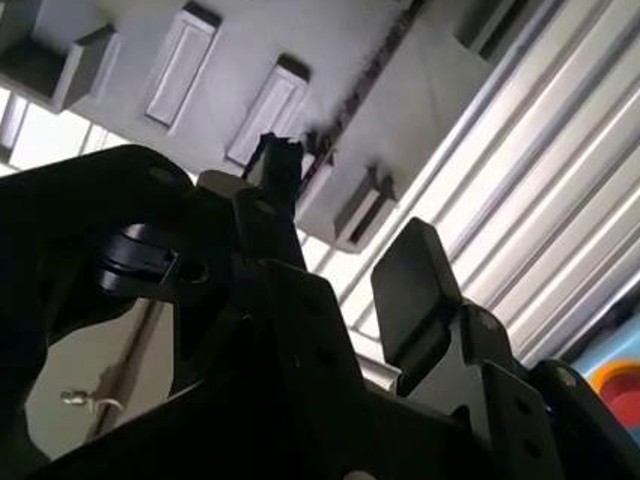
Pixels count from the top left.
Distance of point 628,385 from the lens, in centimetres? About 31.9 centimetres.
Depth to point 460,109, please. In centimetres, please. About 28.5 centimetres.
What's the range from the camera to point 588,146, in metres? About 0.301 metres.
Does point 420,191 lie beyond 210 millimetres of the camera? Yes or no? Yes.
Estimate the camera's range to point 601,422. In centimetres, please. About 10.2 centimetres.
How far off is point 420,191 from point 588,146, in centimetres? About 8.7 centimetres.
